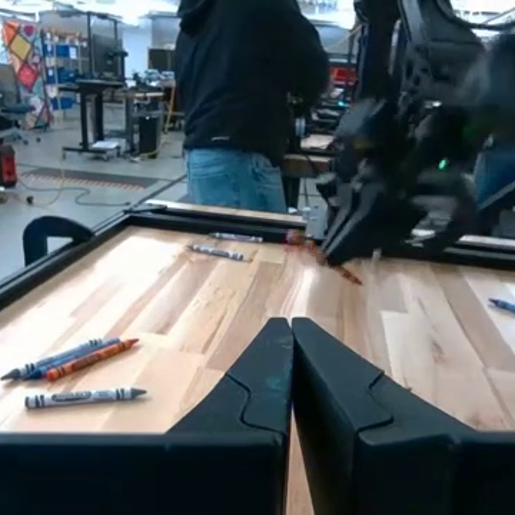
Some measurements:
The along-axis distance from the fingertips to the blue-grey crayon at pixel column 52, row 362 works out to 9.9 in.
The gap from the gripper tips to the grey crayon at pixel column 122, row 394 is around 11.9 in.
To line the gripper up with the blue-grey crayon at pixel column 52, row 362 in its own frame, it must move 6.5 in down.
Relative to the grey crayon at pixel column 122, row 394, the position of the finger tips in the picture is higher.
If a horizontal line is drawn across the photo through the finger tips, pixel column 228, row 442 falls below it.
